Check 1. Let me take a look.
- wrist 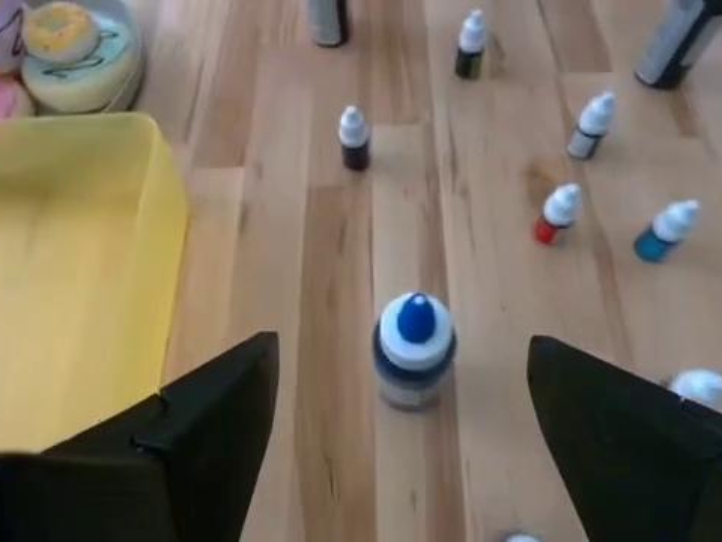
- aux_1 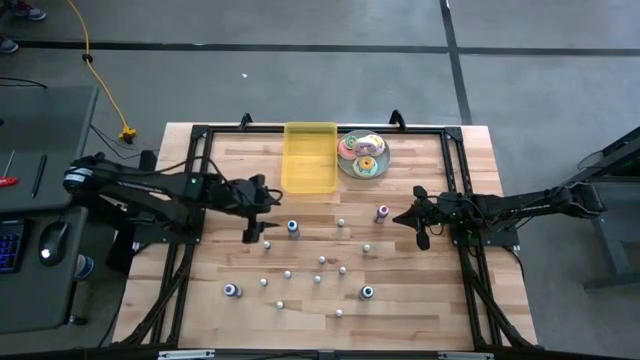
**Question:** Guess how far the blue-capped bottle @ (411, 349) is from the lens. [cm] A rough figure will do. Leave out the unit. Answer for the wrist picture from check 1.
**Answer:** 18

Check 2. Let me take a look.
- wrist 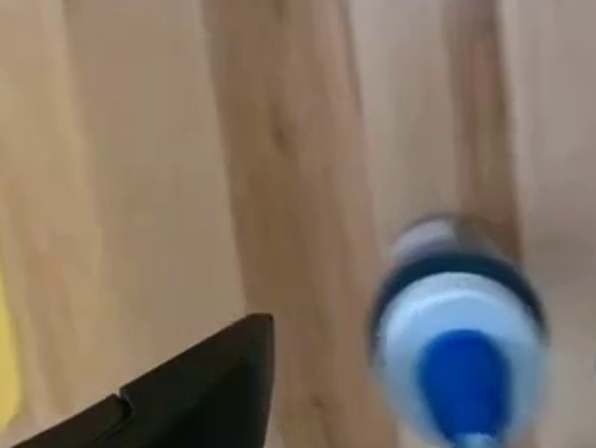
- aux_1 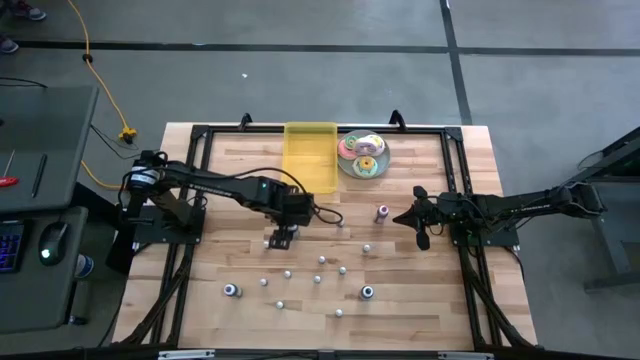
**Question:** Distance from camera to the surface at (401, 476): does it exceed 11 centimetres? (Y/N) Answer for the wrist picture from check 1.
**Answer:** Y.

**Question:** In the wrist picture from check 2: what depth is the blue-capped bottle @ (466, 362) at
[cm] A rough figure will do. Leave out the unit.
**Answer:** 9

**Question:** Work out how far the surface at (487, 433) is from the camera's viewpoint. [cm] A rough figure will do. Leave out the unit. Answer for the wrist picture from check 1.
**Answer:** 25

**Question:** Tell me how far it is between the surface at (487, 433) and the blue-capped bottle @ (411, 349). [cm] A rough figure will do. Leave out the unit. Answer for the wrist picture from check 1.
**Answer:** 10

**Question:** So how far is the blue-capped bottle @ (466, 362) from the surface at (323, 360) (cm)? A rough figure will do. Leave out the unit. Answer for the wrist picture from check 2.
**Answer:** 11

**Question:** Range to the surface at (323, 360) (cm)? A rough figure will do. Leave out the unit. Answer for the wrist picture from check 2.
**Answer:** 20

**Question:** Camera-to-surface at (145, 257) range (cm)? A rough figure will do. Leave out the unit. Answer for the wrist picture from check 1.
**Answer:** 26

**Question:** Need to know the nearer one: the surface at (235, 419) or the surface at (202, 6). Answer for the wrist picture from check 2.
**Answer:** surface at (235, 419)

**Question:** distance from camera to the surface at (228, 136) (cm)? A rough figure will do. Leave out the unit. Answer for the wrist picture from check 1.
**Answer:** 35

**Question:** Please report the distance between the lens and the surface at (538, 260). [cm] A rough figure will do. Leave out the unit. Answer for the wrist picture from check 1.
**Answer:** 29

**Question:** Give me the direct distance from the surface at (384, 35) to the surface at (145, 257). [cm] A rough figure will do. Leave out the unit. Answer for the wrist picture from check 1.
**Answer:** 25

